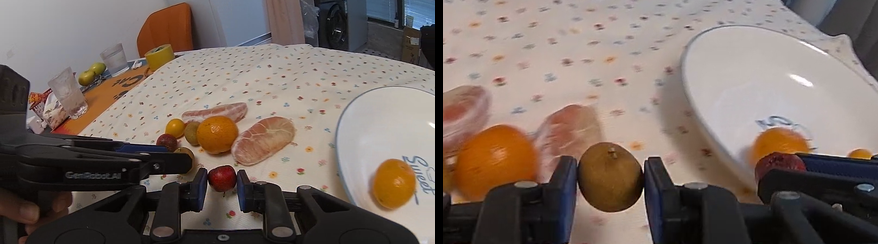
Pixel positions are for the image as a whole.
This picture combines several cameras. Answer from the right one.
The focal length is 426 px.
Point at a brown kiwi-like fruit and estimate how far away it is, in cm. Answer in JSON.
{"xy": [610, 185], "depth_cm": 13.5}
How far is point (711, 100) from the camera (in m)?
0.313
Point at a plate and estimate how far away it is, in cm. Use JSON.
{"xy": [731, 85], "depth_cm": 33.6}
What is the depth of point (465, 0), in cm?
36.9
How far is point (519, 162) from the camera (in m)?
0.207
